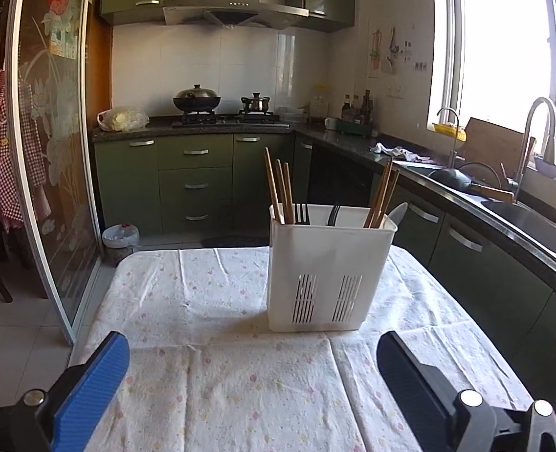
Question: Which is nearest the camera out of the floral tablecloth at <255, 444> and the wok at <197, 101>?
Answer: The floral tablecloth

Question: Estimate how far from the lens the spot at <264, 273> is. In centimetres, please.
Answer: 51.1 cm

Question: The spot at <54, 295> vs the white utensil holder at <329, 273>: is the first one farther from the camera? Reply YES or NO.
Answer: YES

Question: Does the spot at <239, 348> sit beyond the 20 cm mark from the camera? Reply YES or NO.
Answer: YES

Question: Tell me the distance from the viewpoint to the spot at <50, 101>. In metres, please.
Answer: 0.961 m

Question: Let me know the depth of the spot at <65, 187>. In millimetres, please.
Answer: 1200 mm

